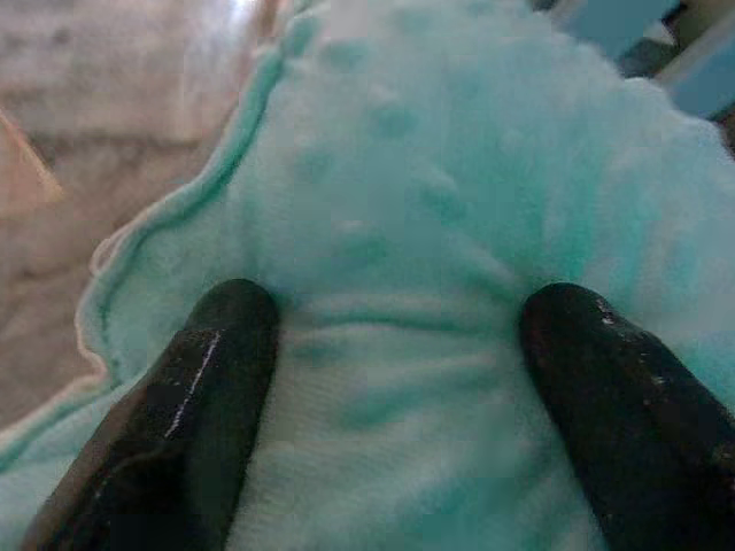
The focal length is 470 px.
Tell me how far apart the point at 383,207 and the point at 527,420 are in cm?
5.0

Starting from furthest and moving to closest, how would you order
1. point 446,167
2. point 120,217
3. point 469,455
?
1. point 120,217
2. point 446,167
3. point 469,455

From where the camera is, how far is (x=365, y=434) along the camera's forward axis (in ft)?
0.266

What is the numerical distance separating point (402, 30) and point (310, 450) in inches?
3.69

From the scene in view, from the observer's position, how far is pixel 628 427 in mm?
68

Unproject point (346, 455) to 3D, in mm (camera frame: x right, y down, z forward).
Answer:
(-4, 30, 79)

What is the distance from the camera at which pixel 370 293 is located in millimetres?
94

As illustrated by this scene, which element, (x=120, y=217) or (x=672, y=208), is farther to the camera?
(x=120, y=217)

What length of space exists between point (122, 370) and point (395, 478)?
7.0cm

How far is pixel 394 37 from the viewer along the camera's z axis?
0.108 metres

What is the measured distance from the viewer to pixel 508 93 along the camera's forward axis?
108 millimetres

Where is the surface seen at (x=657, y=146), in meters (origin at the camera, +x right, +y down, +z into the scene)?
(0.072, -0.034, 0.116)

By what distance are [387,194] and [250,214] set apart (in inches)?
1.19

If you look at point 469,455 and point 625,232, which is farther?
point 625,232

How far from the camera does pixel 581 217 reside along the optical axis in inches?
4.22

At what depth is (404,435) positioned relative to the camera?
0.081 meters

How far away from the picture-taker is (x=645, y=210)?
107mm

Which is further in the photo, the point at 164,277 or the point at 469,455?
the point at 164,277

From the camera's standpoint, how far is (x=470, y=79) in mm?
107

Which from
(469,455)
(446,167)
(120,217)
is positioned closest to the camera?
(469,455)

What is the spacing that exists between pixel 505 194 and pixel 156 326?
8.5 centimetres

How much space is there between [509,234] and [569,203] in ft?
0.057

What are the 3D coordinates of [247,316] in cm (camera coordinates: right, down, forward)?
(-2.3, 0.7, 8.8)
